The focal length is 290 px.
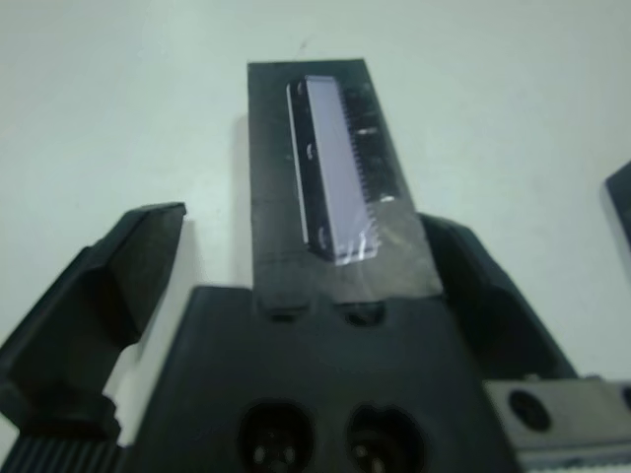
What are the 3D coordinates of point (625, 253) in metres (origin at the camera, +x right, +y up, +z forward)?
(0.140, -0.007, 0.120)

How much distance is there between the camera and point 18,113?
162 mm

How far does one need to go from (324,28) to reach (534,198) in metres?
0.17

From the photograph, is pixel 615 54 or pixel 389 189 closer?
pixel 389 189

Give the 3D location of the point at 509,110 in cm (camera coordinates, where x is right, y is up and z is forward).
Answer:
(11.5, 7.0, 15.9)

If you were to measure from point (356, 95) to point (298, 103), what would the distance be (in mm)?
24

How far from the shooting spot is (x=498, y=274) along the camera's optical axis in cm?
7.4

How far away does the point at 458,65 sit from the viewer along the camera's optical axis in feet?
0.58

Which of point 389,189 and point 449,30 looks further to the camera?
point 449,30

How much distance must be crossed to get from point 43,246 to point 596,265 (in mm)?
235

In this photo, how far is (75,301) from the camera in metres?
0.07

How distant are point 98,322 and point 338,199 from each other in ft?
0.25

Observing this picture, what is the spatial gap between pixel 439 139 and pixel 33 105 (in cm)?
22.9

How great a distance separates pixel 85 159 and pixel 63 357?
0.12 meters

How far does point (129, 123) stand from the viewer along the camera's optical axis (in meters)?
0.16

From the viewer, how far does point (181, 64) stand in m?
0.18

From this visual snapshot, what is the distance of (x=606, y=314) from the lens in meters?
0.11

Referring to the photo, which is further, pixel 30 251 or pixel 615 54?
pixel 615 54

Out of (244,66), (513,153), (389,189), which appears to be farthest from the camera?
(244,66)

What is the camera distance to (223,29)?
0.641 feet

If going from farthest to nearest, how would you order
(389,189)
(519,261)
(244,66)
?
(244,66) > (519,261) > (389,189)

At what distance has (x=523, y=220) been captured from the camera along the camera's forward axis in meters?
0.13

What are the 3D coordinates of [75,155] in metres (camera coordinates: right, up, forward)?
(-0.115, 0.042, 0.147)
